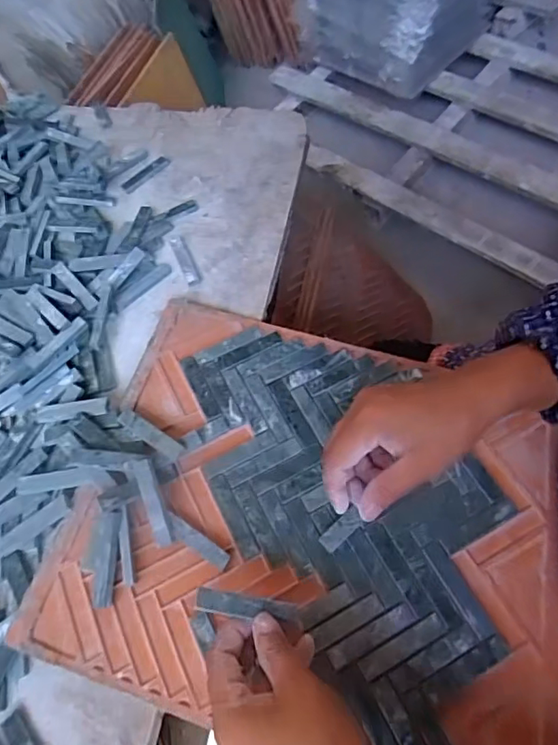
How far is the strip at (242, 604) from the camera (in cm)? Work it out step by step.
Edge pixels: (195, 599), (300, 616)
True size ≈ 6.7 cm
Size in pixels = √((300 - 195)² + (616 - 599)²) = 106 px
Focal length ≈ 540 px
Distance = focal length · true size / size in pixels = 540 · 6.7 / 106 = 34.1 cm
